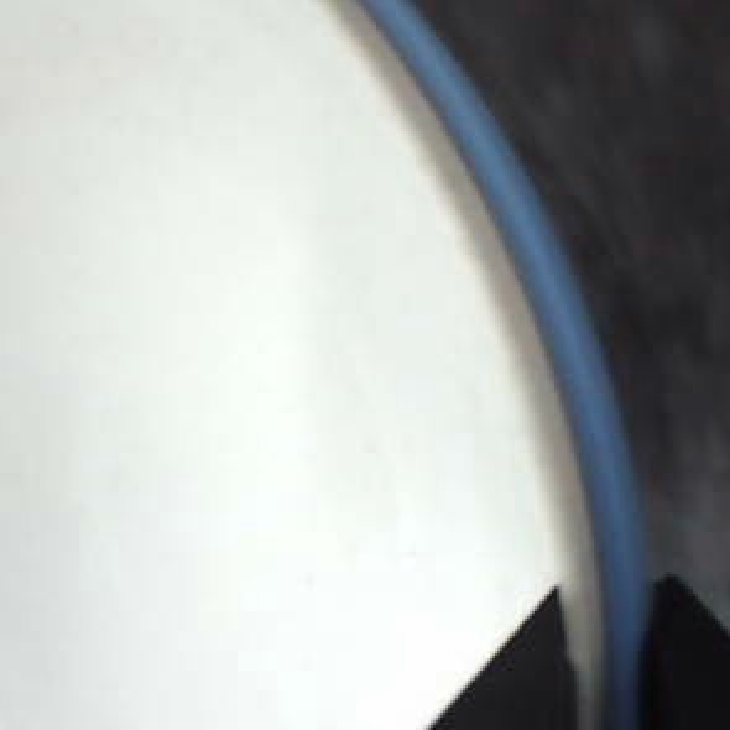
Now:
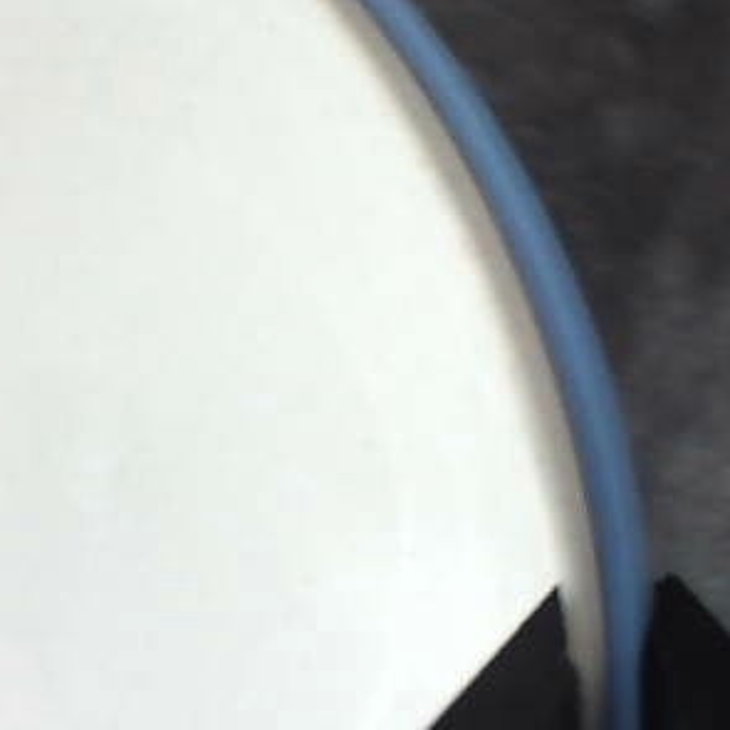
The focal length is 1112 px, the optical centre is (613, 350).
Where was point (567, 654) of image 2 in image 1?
on the gripper
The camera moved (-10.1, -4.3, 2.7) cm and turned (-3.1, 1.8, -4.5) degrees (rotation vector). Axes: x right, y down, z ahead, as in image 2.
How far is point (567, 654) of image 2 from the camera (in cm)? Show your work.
In image 1: it moves with the camera, so can't triangulate
Depth ≈ 10.3 cm
